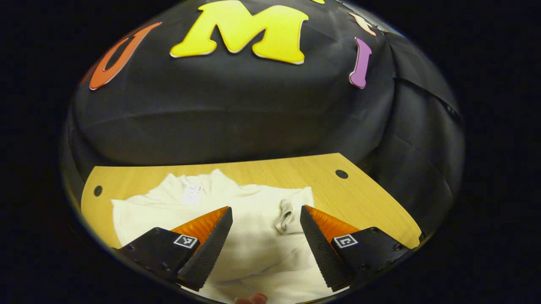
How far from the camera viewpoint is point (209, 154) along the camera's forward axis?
37.0 centimetres

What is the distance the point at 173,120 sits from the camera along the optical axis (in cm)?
26.8

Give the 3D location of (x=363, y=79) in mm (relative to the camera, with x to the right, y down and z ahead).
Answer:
(381, -347, 361)

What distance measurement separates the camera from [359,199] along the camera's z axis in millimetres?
315

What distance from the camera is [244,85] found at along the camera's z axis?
0.950 ft

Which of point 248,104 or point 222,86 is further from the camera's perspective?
point 248,104

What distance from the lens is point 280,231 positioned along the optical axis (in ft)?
0.684

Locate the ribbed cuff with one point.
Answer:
(285, 216)

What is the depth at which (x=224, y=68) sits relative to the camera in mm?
243

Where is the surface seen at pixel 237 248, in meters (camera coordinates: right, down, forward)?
(-0.052, 0.175, 0.168)

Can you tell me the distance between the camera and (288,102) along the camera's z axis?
36.7cm

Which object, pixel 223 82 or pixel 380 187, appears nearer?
pixel 223 82

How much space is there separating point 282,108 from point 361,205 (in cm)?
39.5

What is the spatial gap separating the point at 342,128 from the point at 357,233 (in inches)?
21.20

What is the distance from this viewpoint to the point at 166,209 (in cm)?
19.6

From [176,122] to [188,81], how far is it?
0.391 ft

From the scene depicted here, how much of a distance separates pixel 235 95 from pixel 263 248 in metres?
0.372

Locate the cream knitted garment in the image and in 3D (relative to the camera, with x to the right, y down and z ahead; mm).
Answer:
(253, 249), at (-26, 177, 171)
